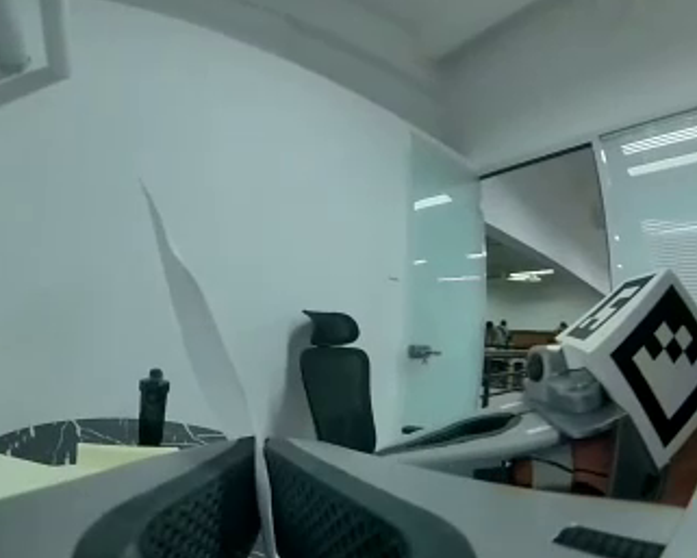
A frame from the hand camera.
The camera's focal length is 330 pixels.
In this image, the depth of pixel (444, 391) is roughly 2.3 m.
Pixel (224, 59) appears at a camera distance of 1.4 m.
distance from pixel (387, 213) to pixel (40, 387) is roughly 2.0 m
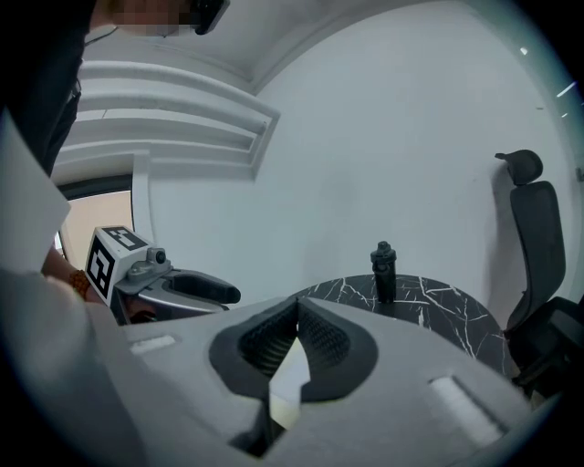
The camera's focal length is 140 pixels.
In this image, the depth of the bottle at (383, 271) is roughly 0.4 m.
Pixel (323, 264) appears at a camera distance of 1.0 m.
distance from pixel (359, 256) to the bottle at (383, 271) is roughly 0.4 m
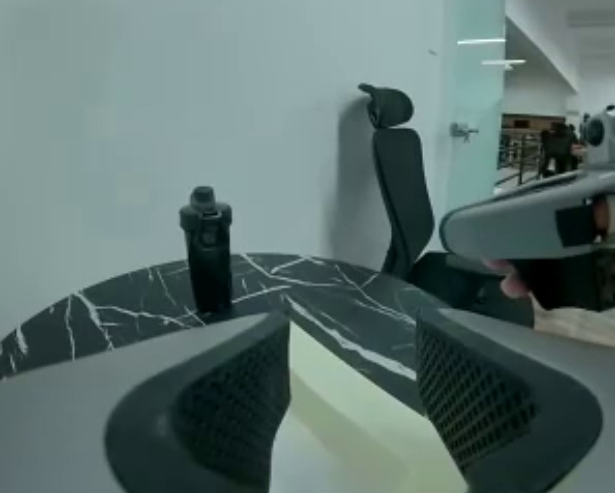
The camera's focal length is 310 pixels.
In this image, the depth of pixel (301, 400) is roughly 0.4 m.
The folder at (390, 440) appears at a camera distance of 0.3 m.
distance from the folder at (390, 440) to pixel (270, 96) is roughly 0.9 m
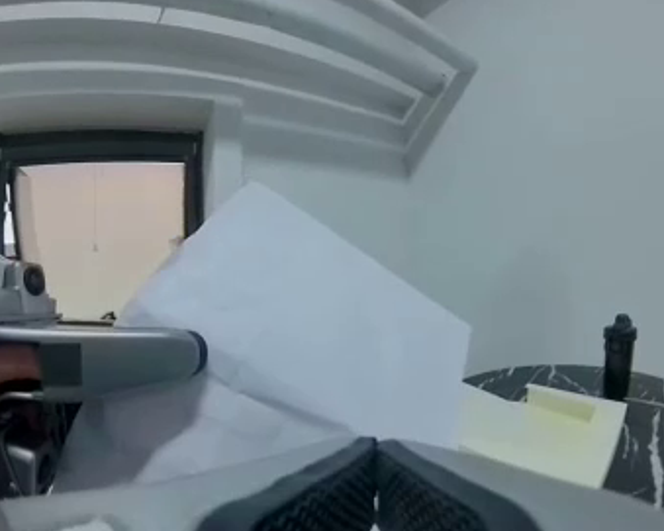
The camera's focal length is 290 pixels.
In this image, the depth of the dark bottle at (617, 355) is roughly 0.5 m.
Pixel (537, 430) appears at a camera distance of 0.5 m.
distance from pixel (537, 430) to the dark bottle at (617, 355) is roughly 0.3 m
